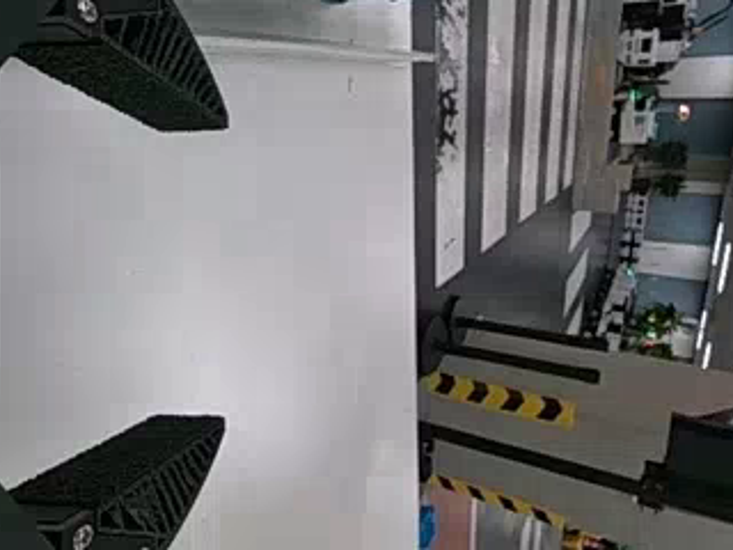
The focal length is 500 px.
Looking at the spot at [466, 278] and the spot at [367, 90], the one further back is the spot at [466, 278].
The camera is separated from the spot at [663, 131] by 1274.3 cm.
Relative to the camera, the spot at [298, 56] sits at a depth of 43.4 cm.
Between the spot at [129, 278] and the spot at [388, 74], the nearer to the camera turns out to be the spot at [129, 278].
